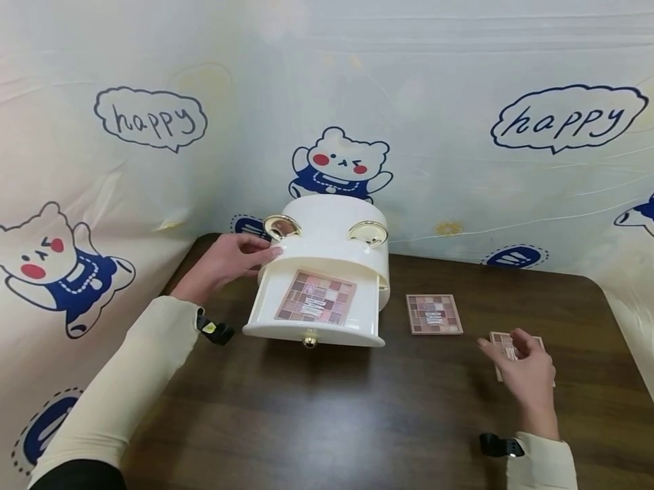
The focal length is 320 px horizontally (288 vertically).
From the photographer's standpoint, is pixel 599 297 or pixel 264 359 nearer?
pixel 264 359

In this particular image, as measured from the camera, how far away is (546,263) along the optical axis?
2.376ft

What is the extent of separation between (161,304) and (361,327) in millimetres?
269

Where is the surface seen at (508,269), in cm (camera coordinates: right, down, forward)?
(47.8, 7.2, 81.4)

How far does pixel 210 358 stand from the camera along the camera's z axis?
0.635 meters

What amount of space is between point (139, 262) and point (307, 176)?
1.216 ft

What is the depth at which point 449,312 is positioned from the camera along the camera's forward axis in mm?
684

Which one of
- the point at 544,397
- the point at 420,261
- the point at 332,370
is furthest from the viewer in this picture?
the point at 420,261

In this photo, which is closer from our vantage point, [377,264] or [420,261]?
[377,264]

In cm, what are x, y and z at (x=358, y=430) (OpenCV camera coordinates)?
(5.3, 34.5, 53.3)

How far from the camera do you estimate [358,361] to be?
622 millimetres

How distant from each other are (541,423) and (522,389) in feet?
0.152

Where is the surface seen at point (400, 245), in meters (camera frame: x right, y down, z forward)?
(0.181, 0.001, 0.774)

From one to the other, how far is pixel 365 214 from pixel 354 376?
13.36 inches

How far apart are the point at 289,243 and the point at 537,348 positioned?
434mm

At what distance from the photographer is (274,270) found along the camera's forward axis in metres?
0.553

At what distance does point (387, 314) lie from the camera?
0.707 meters

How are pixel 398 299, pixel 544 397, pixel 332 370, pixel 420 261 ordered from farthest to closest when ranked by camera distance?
pixel 420 261, pixel 398 299, pixel 332 370, pixel 544 397

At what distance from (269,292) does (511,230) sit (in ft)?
1.706

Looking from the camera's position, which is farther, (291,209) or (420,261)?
(420,261)

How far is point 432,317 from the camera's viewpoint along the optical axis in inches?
26.62

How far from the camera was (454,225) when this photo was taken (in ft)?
2.182

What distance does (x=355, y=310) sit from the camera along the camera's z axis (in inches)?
19.62
